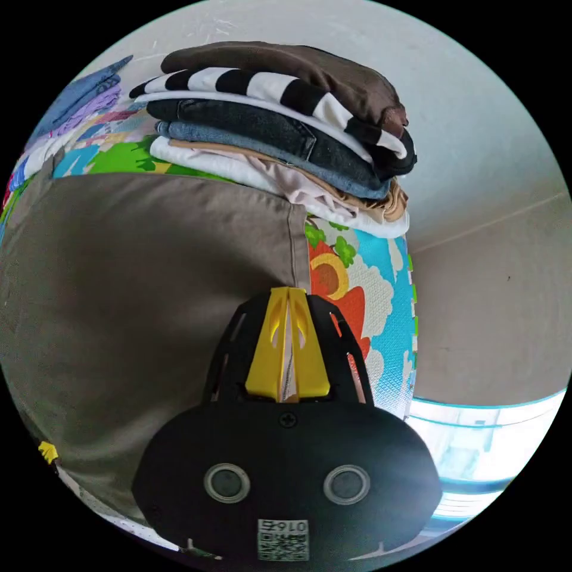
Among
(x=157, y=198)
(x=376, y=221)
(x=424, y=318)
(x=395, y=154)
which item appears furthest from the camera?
(x=424, y=318)

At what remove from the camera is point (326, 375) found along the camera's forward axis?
0.064 metres

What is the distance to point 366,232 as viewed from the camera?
0.289 meters

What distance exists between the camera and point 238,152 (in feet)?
0.538

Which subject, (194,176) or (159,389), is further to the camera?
(194,176)

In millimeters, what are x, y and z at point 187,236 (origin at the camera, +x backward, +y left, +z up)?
(-153, 106, 57)

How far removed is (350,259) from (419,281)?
1174 millimetres

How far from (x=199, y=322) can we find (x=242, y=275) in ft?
0.207

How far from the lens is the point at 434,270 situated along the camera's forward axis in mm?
921

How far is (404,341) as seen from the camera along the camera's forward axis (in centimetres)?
27.0

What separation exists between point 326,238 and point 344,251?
0.036m

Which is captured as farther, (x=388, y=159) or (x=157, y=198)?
(x=157, y=198)

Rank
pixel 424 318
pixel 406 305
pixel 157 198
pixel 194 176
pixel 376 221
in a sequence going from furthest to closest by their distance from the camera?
pixel 424 318 > pixel 406 305 > pixel 376 221 > pixel 194 176 > pixel 157 198

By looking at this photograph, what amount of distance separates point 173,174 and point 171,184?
1.8 cm

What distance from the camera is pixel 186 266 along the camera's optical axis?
148mm

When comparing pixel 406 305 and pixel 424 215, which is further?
pixel 424 215

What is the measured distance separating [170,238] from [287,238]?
0.133 m

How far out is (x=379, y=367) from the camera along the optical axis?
229 mm

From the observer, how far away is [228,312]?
0.157 metres

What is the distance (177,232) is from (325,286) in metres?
0.188

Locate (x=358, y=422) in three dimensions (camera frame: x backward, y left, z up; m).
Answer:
(-0.042, -0.023, -0.043)

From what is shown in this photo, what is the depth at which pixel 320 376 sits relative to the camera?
63mm

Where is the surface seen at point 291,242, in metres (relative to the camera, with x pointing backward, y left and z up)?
(-0.200, -0.004, 0.058)
